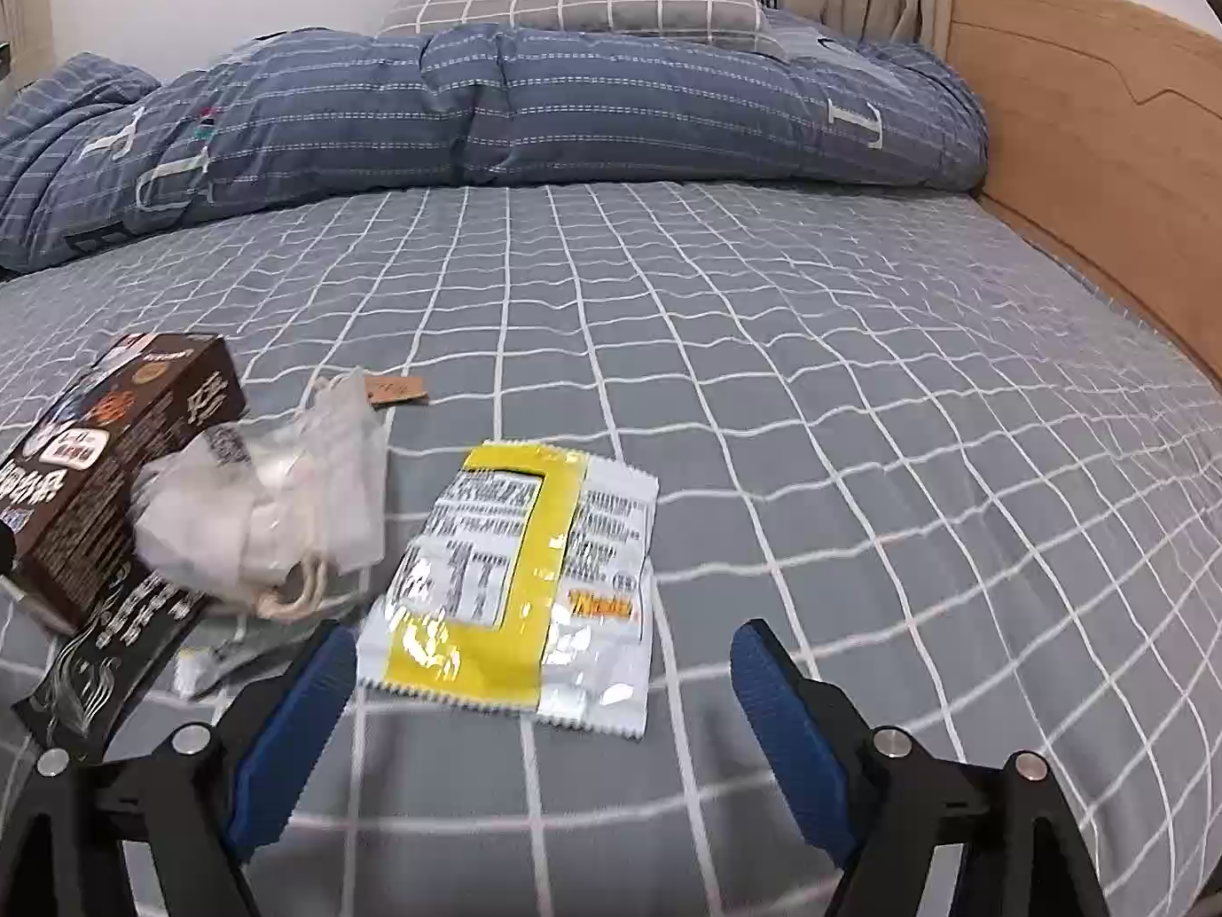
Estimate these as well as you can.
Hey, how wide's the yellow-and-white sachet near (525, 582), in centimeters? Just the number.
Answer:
8.0
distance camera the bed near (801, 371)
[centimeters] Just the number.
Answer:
27.3
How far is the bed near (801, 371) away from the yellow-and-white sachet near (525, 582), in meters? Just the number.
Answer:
0.204
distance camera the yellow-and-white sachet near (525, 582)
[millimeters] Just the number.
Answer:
164
